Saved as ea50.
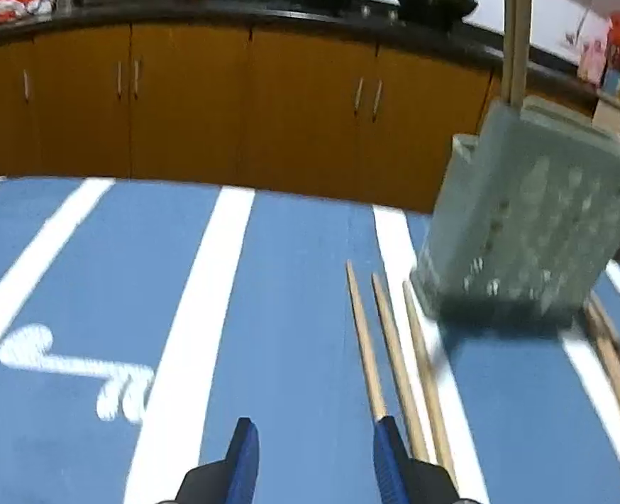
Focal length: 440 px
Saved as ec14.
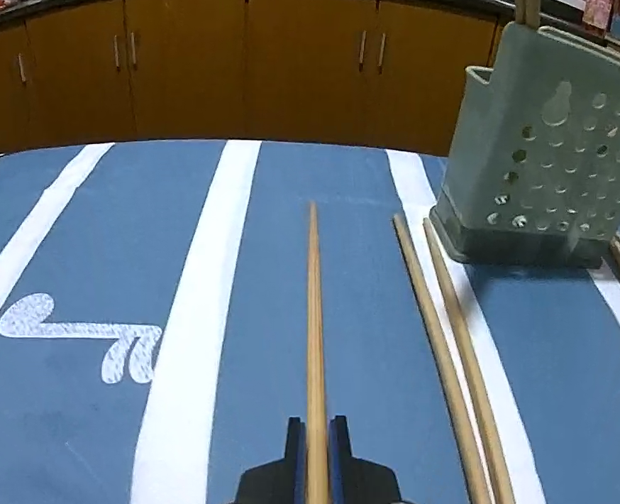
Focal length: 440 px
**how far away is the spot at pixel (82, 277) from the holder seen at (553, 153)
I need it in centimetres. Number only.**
26.7

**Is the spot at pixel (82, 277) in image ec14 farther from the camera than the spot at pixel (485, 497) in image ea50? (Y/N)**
Y

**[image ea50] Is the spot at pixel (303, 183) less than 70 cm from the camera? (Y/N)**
N

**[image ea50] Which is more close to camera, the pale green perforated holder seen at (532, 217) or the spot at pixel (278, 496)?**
spot at pixel (278, 496)

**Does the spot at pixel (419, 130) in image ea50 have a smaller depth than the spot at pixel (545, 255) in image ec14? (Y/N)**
N

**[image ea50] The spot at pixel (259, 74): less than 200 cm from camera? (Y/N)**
Y

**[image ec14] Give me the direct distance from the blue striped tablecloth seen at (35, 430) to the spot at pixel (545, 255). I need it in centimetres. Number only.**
30.1

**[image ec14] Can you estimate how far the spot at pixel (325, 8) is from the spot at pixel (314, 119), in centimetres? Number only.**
38.1

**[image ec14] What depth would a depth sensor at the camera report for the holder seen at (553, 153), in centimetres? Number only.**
20.8

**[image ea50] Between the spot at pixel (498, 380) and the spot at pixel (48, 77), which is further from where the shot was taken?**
spot at pixel (48, 77)

